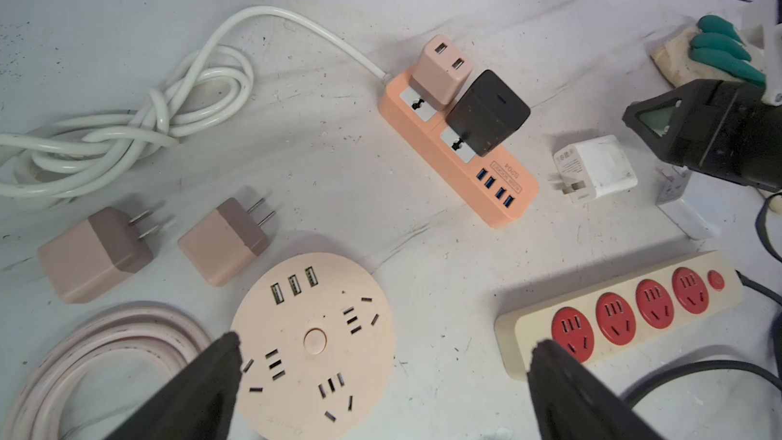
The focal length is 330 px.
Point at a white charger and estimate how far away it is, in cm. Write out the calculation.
Position in the image: (592, 162)
Endpoints: (586, 141), (603, 195)
Span in pixels = √((603 - 586)² + (195 - 141)²) = 57 px
True span ≈ 5.1 cm
Distance = focal length · true span / span in pixels = 330 · 5.1 / 57 = 29.5 cm
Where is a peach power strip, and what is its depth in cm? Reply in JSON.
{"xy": [492, 181], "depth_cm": 28.4}
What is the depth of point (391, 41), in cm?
34.8
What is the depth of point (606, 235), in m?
0.325
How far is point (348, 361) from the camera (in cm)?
21.3
